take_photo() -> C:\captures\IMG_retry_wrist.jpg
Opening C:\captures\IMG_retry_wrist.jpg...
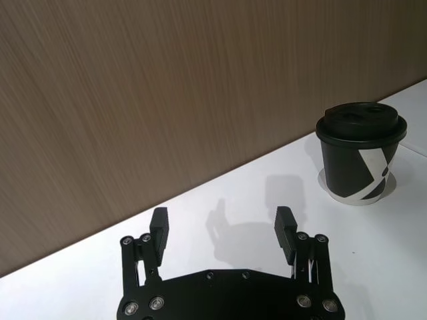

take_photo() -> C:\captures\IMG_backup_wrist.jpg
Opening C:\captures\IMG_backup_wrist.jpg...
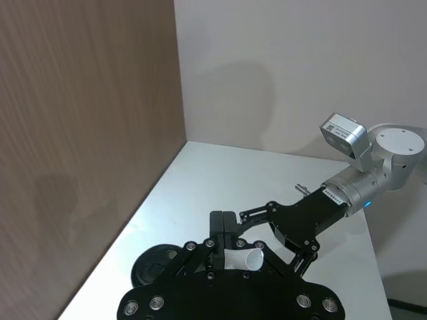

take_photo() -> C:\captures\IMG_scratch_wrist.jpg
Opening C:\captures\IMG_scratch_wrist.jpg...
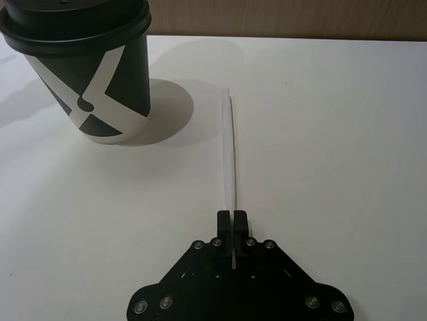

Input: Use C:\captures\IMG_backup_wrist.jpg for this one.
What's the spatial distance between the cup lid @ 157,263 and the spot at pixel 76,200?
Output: 17.1 cm.
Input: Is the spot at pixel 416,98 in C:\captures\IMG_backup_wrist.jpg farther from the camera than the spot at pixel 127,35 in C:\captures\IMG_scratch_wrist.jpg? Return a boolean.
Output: True
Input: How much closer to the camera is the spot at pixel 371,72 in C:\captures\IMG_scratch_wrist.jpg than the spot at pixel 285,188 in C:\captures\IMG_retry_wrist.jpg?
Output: 7.5 cm.
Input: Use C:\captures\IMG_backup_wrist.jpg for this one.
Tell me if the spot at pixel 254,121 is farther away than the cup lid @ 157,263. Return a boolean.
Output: True
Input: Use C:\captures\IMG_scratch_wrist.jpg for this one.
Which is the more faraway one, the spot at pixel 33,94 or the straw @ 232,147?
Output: The spot at pixel 33,94.
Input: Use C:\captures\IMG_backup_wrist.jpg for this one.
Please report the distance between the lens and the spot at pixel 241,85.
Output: 70.6 cm.
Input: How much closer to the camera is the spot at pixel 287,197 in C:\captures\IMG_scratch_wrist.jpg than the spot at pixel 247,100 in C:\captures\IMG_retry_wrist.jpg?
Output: 21.5 cm.
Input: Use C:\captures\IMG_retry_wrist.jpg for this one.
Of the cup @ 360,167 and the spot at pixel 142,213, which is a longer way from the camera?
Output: The spot at pixel 142,213.
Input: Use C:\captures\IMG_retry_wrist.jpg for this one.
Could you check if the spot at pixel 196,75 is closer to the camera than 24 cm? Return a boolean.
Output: False
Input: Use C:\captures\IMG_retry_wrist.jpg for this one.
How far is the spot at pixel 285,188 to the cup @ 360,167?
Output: 11.3 cm.
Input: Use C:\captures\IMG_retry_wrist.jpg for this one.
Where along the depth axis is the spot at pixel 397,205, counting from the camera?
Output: 30.4 cm.
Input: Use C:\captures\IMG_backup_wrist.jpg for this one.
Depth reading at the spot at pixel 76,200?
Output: 42.1 cm.
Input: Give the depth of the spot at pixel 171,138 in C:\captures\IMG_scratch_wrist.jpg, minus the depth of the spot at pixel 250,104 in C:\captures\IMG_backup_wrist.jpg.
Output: -50.4 cm.
